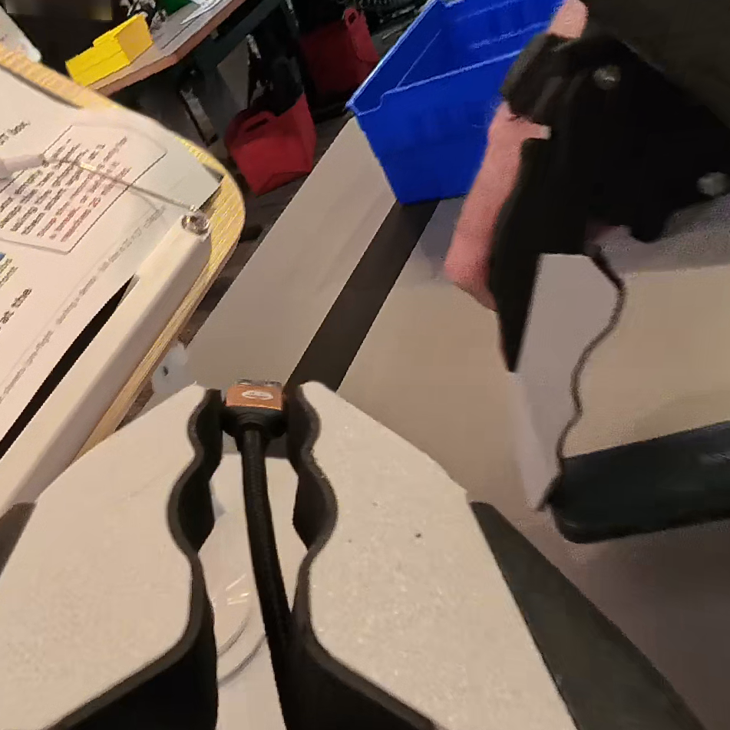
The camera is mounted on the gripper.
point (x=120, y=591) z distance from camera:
7.1 centimeters
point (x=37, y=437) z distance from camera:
17.6 centimeters
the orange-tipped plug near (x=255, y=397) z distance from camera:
13.0 centimeters
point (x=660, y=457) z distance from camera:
24.7 centimeters
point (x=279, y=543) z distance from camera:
34.0 centimeters
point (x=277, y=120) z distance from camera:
272.8 centimeters
